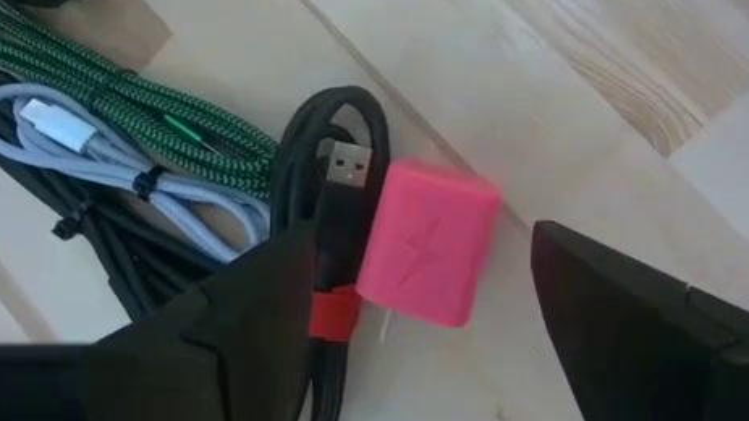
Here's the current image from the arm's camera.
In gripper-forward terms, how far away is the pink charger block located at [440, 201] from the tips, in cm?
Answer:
approx. 3.1 centimeters
